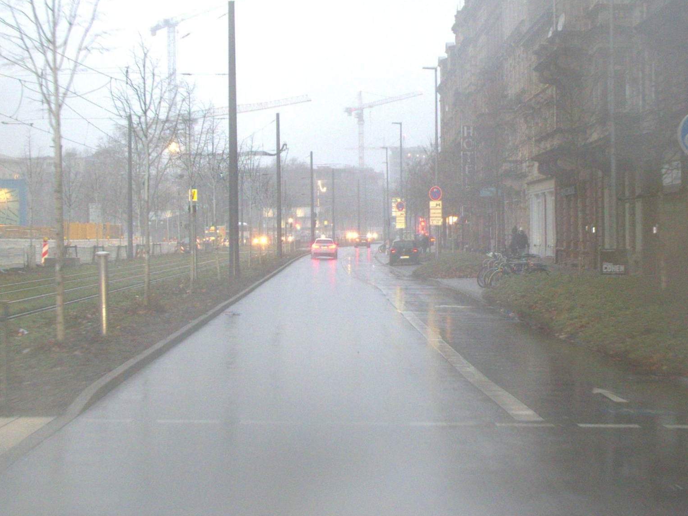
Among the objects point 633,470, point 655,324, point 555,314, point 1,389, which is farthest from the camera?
point 555,314

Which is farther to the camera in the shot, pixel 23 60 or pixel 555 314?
pixel 555 314

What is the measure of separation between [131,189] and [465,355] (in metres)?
17.7

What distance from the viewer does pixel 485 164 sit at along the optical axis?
6467cm

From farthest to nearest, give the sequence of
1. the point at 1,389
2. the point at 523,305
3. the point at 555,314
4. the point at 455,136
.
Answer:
the point at 455,136 → the point at 523,305 → the point at 555,314 → the point at 1,389

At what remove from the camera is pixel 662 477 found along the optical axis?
18.5 meters

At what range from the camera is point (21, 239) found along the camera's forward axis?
251 ft

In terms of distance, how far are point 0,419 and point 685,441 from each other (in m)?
9.10

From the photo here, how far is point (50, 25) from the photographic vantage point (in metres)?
19.7

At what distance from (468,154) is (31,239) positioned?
24.0 metres

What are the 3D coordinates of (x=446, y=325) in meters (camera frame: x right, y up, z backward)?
(4.31, -2.80, -64.96)

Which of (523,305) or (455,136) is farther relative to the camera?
(455,136)

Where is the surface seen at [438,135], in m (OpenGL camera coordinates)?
(3.97, 5.12, -64.76)

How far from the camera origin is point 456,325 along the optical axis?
64.8 metres

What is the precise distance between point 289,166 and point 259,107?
7.59 feet

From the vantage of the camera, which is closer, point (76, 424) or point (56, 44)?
point (76, 424)

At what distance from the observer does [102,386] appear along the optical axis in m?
14.7

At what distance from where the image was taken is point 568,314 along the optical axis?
27958 mm

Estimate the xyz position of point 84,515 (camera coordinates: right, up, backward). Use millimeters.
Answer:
(-1426, -1403, -8510)

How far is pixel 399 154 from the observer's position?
65.0 meters

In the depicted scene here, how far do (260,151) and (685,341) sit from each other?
35.9m

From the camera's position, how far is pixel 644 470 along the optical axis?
18502 mm

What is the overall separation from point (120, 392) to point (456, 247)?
165ft
